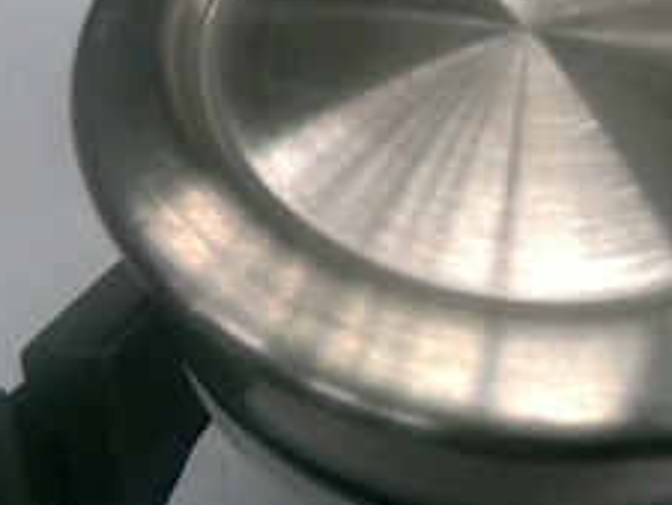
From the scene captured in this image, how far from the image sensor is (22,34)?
227 millimetres

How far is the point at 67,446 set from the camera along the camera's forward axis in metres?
0.071

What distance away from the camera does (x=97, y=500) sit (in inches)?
2.92

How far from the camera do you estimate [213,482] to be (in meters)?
0.141

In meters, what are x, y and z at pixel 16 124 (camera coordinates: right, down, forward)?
(-0.094, -0.039, 0.205)

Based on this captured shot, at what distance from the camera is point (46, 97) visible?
0.686 ft

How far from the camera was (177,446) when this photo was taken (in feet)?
0.277

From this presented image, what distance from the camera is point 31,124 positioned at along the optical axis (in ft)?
0.668

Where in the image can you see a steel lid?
[539,82]

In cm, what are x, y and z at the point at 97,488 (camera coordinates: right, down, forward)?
(-2.5, 2.5, 7.4)

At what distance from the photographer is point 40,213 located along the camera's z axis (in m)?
0.185
